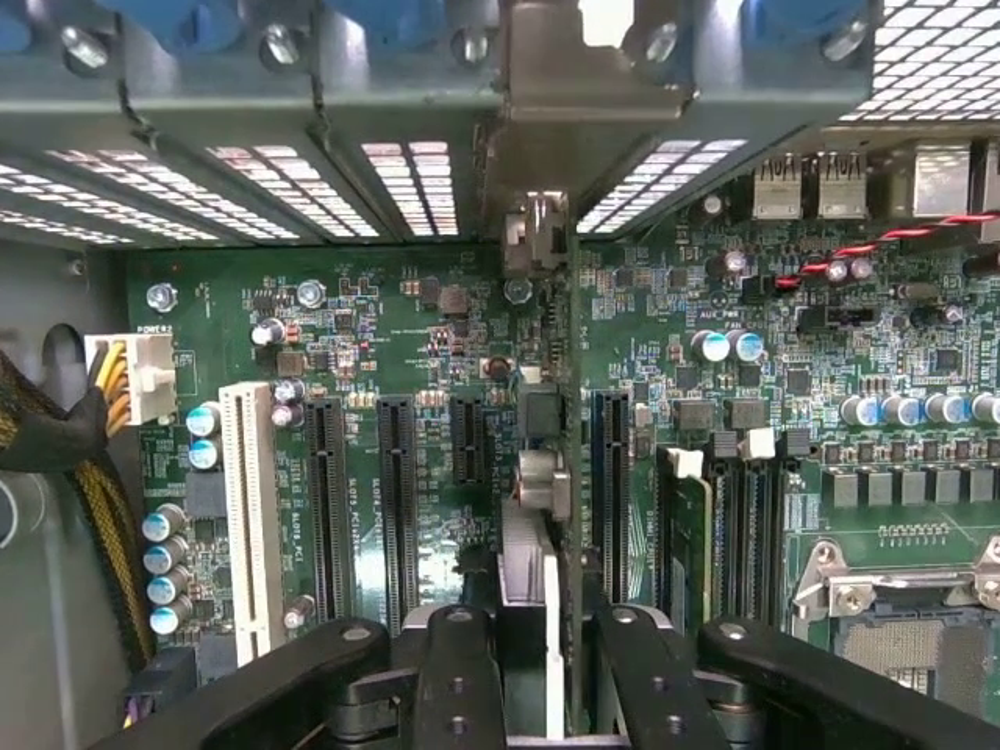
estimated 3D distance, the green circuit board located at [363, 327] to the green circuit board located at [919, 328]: 0.164 m
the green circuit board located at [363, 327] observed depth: 0.175 m
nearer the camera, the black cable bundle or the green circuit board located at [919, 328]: The black cable bundle
